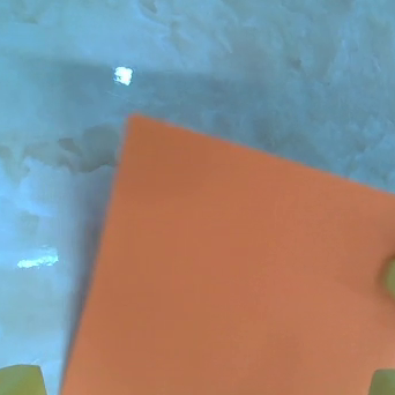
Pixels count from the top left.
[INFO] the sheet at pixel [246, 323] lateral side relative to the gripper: right
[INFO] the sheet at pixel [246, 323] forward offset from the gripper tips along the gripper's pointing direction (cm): 10
